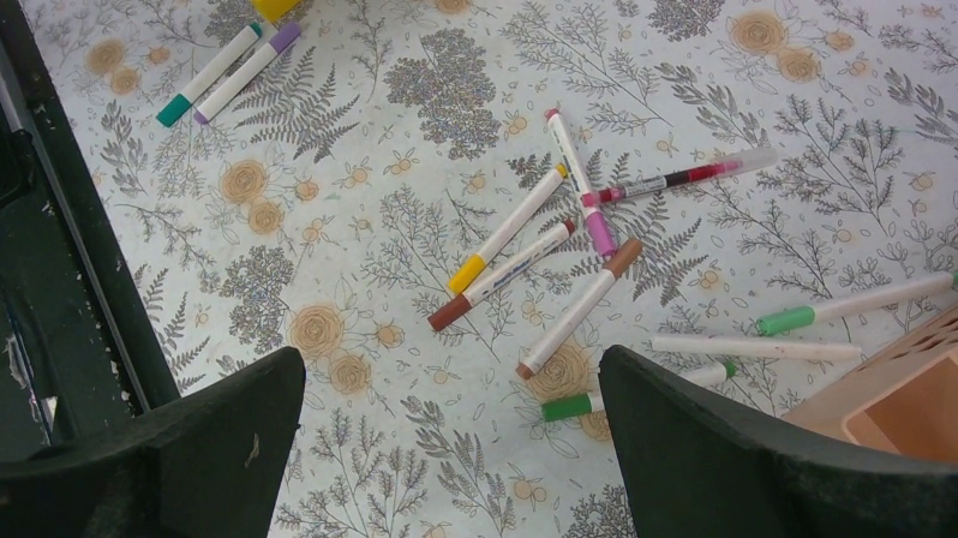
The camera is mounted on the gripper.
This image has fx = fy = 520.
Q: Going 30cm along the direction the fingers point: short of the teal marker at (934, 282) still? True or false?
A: False
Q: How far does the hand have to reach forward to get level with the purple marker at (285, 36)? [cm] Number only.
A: 38.8
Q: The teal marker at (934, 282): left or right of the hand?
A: right
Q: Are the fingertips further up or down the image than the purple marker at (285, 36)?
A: Down
